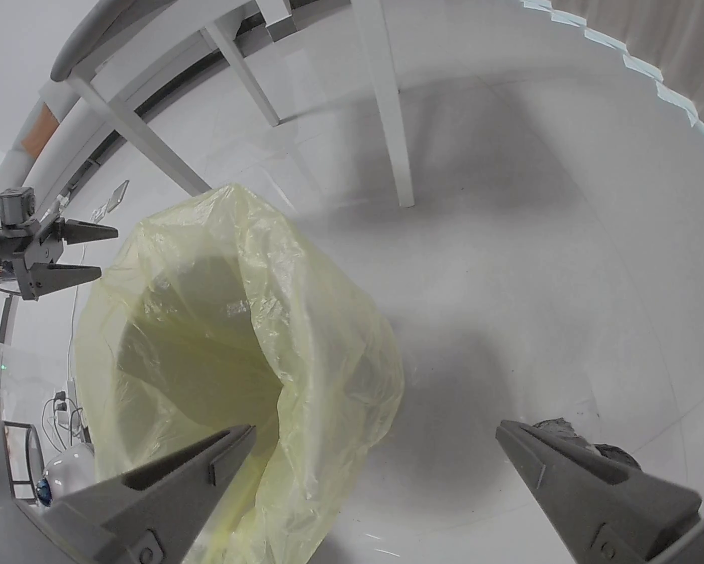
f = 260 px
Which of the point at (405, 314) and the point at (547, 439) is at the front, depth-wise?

the point at (547, 439)

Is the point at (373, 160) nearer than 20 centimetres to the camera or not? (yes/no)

no

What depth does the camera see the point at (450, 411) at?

around 30.5 centimetres

